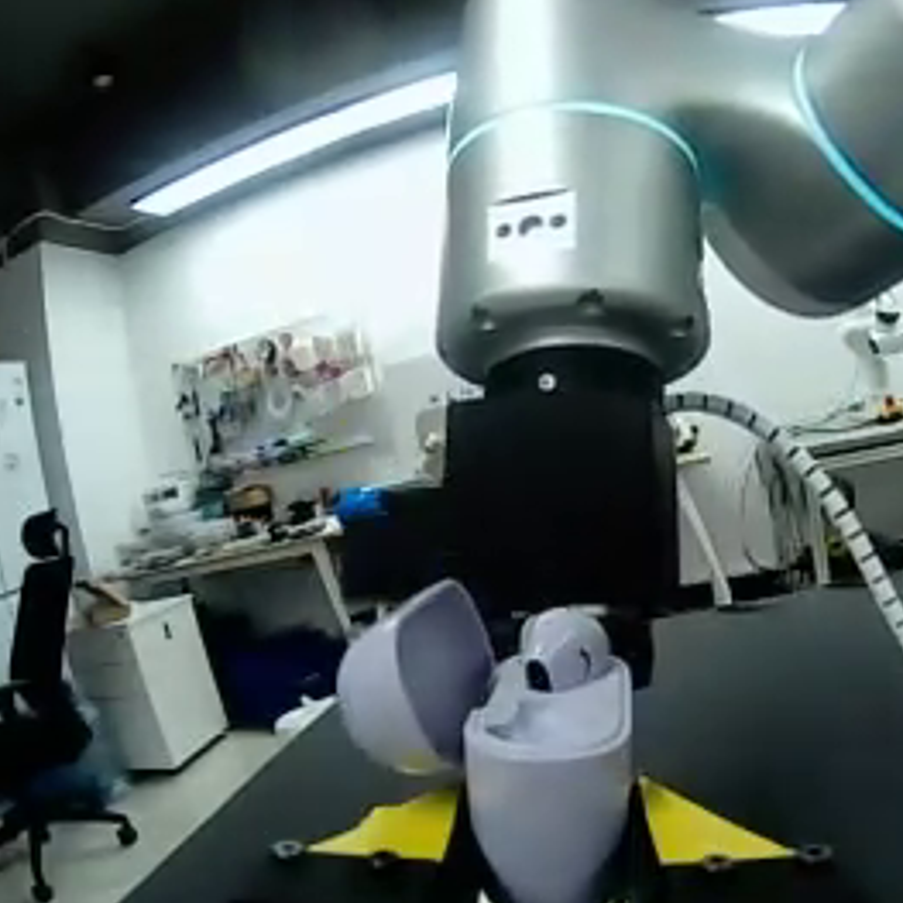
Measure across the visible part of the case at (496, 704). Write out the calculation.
Real span ≈ 4.9 cm
Endpoints: (406, 606), (619, 838)
Span in the image = √((619 - 406)² + (838 - 606)²) = 315 px
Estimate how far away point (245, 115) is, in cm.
270.1
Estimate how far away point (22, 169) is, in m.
2.677
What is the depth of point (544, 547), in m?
0.205
